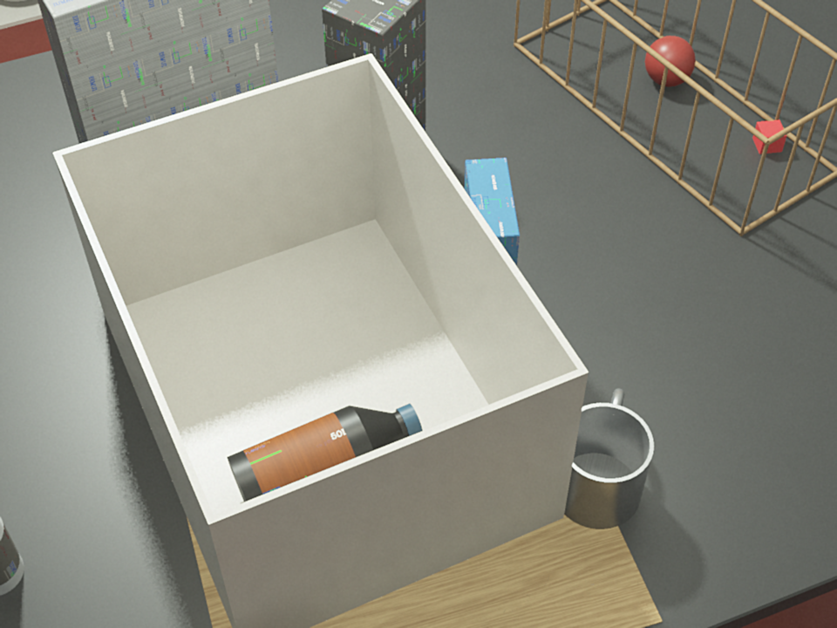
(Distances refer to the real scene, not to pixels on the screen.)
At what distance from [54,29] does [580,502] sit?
62.7 cm

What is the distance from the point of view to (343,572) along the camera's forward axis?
1.027 meters

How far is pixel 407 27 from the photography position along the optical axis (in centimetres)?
127.0

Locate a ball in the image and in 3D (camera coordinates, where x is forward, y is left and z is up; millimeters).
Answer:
[674, 55], at (1444, -287, 290)

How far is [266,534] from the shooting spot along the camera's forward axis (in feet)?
3.051

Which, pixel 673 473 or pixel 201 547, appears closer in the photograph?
pixel 201 547

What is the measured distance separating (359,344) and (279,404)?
0.101 meters

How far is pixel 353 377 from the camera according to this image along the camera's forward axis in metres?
1.228

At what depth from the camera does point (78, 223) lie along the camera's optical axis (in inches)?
44.74

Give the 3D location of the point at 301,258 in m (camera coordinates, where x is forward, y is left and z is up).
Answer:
(1.321, 0.120, 0.057)

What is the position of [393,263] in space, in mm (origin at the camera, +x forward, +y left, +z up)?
(1316, 25, 51)

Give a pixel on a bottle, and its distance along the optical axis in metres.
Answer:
(318, 447), 1.093 metres

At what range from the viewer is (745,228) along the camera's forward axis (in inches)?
52.81

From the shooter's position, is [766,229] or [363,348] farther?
[766,229]

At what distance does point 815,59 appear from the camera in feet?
4.972

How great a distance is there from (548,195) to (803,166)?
11.18 inches

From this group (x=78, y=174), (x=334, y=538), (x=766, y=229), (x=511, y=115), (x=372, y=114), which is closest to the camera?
(x=334, y=538)

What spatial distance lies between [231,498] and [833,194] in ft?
2.351

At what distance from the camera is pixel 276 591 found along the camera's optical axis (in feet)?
3.286
